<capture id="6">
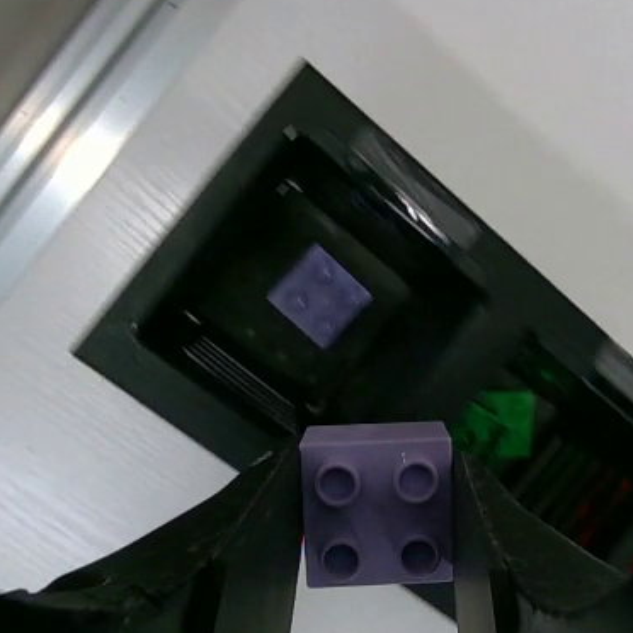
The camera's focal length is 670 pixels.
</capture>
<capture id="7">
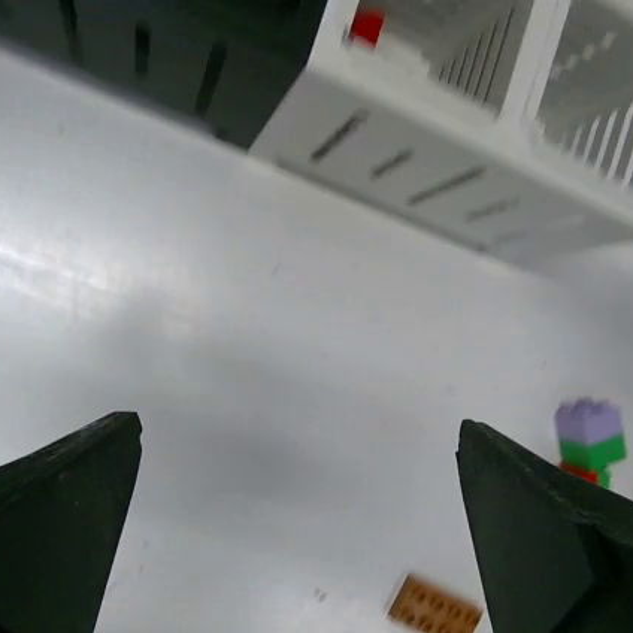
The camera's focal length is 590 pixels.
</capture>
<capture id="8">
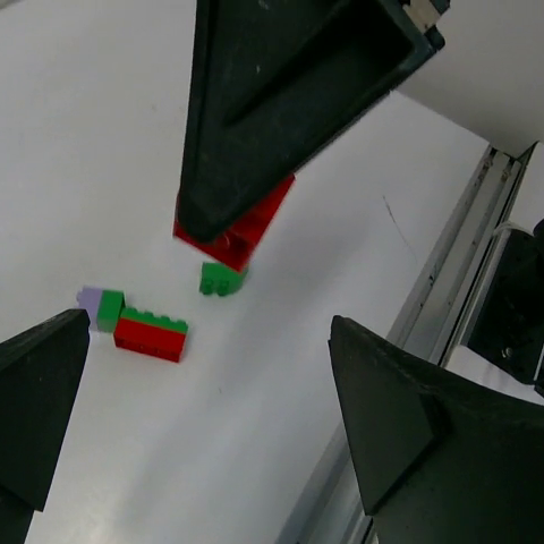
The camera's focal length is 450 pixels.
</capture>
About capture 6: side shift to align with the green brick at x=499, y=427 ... Right 5 cm
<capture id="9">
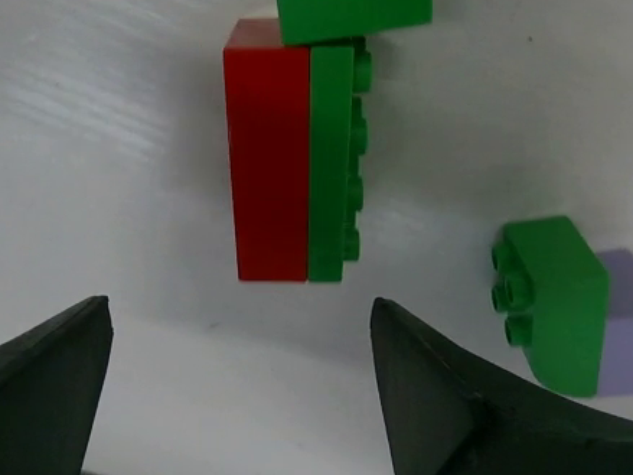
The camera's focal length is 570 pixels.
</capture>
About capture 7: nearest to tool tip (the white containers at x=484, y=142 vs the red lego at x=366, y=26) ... The white containers
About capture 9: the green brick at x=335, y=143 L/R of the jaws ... Right
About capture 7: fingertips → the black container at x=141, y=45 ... 20 cm
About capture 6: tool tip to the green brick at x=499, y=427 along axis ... 10 cm
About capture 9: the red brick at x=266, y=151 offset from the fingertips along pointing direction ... 2 cm
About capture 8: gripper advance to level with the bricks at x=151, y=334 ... 13 cm
